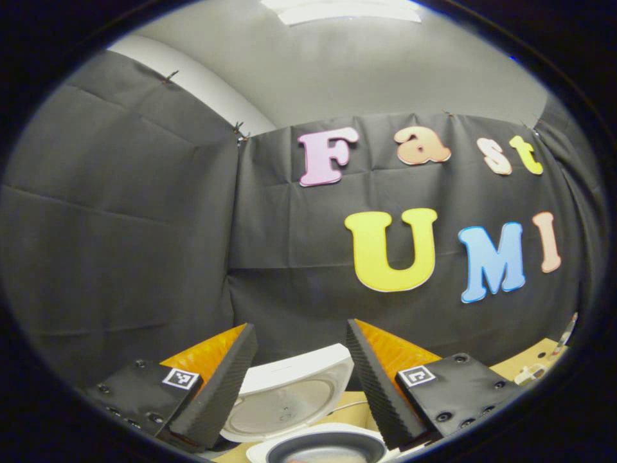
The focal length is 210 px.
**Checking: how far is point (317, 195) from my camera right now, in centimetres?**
84.1 cm.

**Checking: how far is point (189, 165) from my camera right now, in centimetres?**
73.2 cm.

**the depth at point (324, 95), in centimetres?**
204.0 cm.

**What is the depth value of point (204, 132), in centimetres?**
82.7 cm.

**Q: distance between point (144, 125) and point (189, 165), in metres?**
0.305 m.

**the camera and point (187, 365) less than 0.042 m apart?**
No.

